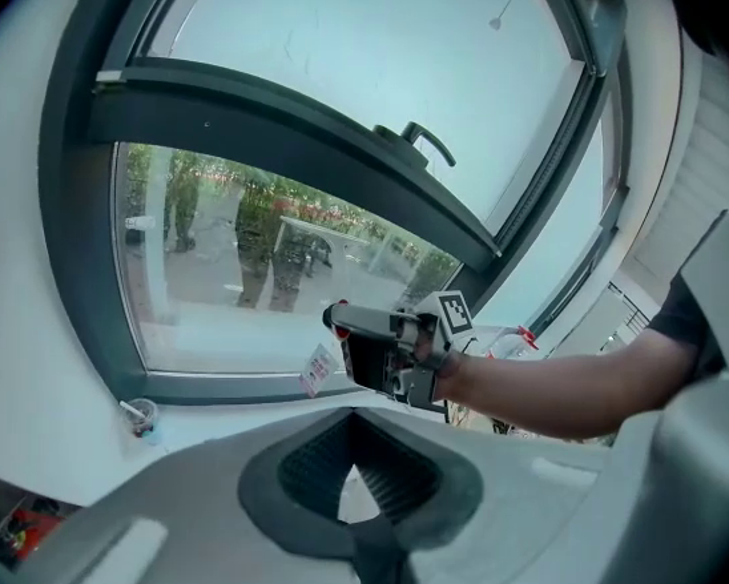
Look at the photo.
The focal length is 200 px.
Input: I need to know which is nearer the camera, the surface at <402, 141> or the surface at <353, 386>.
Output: The surface at <402, 141>.
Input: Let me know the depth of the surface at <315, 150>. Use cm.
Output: 23.2 cm.
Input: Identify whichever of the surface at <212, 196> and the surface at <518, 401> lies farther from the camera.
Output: The surface at <212, 196>.
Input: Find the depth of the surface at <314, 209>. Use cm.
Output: 37.5 cm.
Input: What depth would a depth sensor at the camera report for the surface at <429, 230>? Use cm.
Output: 41.0 cm.
